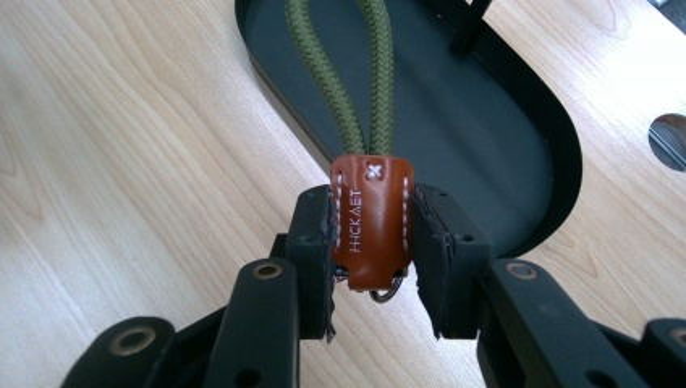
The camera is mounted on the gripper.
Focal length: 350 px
### Is the point at (626, 293) more than 6.3 inches from where the picture was taken?
yep

### Is the point at (414, 231) more than 8 inches from where the picture was taken?
nope

### Is the point at (262, 217) more than 6 inches from where the picture was taken?
yep

